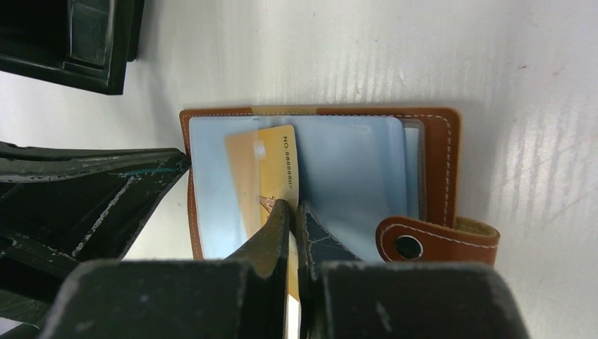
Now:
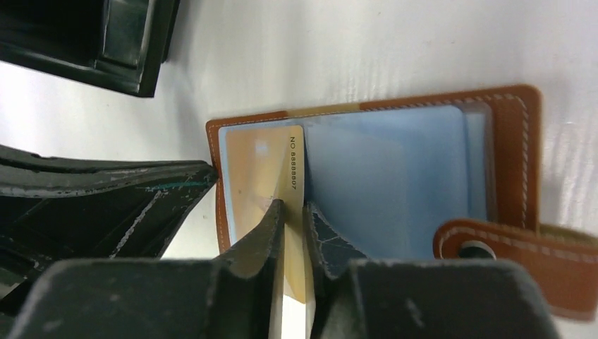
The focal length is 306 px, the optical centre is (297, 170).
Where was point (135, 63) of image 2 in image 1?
[102, 63]
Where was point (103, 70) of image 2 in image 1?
[72, 70]
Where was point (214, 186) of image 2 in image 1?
[187, 173]
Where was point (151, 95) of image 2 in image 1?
[120, 93]
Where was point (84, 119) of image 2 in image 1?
[66, 114]
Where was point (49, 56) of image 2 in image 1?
[19, 59]
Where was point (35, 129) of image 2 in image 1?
[21, 124]
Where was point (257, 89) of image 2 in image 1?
[218, 85]
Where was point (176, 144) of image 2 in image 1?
[151, 137]
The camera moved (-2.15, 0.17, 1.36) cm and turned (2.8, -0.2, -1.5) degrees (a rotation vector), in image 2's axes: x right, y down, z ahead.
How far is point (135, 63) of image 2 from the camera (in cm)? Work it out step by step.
In image 1: (102, 63)
Lens distortion: small
With the camera's turn undone = (102, 63) rotated by (-2.8, 0.2, 1.5) degrees = (109, 75)
Shift in x = 109 - 135 = -26 px
Pixels from centre = 109 - 297 = -188 px
Depth = (focal length * move right - pixels from centre * move ahead) / shift = (306 * (-2.15) - (-188) * 1.36) / (-26) = (-657.9 - (-255.68)) / (-26) = -402.22 / (-26) = 15.5 cm
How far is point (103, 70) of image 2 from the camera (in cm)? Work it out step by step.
In image 1: (72, 70)
Lens distortion: small
With the camera's turn undone = (72, 70) rotated by (-2.8, 0.2, 1.5) degrees = (79, 81)
Shift in x = 79 - 103 = -24 px
Pixels from centre = 79 - 297 = -218 px
Depth = (focal length * move right - pixels from centre * move ahead) / shift = (306 * (-2.15) - (-218) * 1.36) / (-24) = (-657.9 - (-296.48)) / (-24) = -361.42 / (-24) = 15.1 cm
